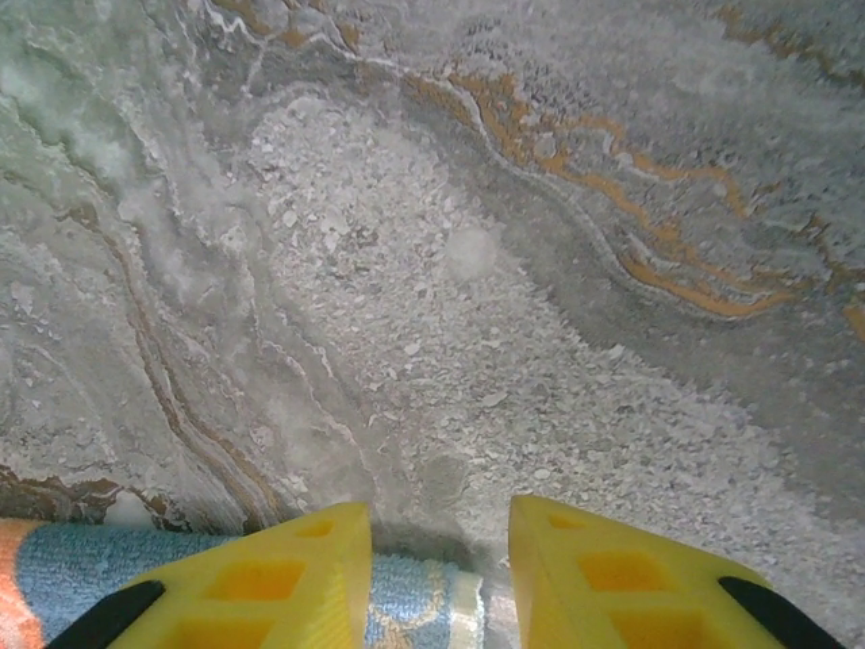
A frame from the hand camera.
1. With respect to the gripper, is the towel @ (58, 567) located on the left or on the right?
left
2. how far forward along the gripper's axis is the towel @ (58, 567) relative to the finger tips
2.9 centimetres
